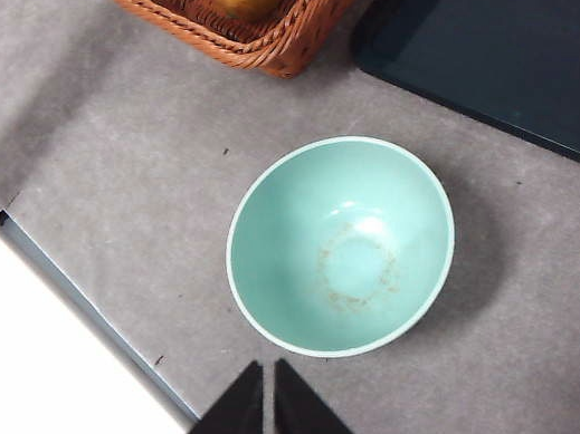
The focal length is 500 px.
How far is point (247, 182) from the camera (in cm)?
35.9
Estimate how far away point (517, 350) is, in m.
0.260
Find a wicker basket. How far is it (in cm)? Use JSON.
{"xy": [277, 45], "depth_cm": 30.6}
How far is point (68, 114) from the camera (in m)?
0.456
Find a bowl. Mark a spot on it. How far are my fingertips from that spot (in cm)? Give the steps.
Where the fingertips would meet: at (270, 377), depth ≈ 12.3 cm
Bowl: at (340, 240), depth ≈ 31.6 cm
Ahead = object depth - fingertip depth = 31.6 - 12.3 = 19.3 cm
Right of the fingertips ≈ 4.6 cm
Down from the fingertips ≈ -4.0 cm
Straight-line distance = √(ahead² + right² + down²) = √(19.3² + 4.6² + (-4.0)²) = 20.2 cm
